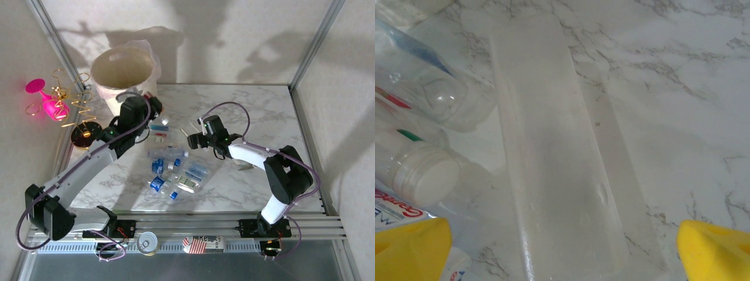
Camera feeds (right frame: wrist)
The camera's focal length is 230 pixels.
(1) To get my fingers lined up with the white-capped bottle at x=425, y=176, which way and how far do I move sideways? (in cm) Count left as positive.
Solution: 8.9
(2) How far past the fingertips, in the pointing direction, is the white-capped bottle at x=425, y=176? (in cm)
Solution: 5.3
